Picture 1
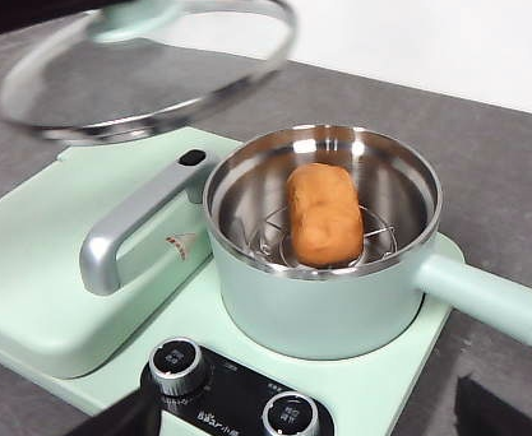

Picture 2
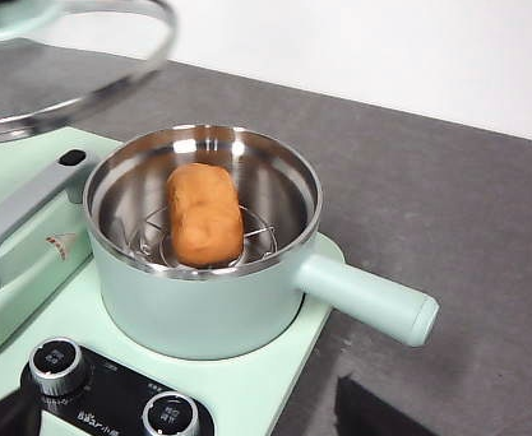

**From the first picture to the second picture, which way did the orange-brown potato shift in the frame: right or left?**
left

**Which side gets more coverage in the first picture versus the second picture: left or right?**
left

